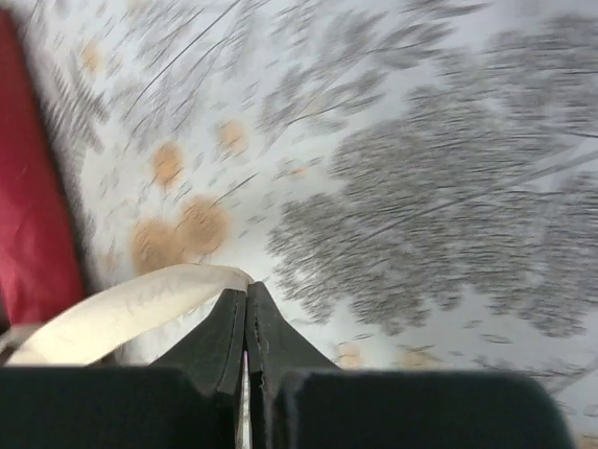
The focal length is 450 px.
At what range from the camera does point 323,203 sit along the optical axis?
20.0 centimetres

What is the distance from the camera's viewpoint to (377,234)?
0.629 feet

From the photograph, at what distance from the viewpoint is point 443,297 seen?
0.605 feet

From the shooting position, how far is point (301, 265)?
0.211m

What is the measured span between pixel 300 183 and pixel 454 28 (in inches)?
3.26

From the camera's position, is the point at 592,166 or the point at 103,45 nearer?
the point at 592,166

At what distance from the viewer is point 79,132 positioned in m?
0.263

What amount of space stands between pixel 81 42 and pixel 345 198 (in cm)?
18.0

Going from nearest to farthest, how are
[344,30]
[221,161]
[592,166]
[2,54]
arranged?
[592,166] → [344,30] → [221,161] → [2,54]

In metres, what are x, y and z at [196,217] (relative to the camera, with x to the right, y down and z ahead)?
(-0.054, -0.004, 0.234)

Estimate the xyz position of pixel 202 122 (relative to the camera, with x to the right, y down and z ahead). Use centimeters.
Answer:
(-4.8, -5.0, 22.1)

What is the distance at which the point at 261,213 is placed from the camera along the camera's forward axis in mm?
215

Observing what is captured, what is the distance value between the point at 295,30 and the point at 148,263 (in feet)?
0.495

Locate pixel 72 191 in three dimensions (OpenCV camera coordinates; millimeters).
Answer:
(-146, -21, 277)

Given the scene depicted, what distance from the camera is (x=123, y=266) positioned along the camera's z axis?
26.7cm

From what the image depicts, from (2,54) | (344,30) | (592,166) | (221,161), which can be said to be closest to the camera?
(592,166)

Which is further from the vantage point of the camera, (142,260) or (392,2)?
(142,260)

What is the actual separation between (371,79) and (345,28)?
0.023 meters

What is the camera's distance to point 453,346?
0.611 feet

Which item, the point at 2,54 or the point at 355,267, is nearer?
the point at 355,267

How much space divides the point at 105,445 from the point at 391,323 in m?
0.178

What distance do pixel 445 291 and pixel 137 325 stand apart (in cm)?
12.0

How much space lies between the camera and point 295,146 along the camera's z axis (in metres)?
0.200
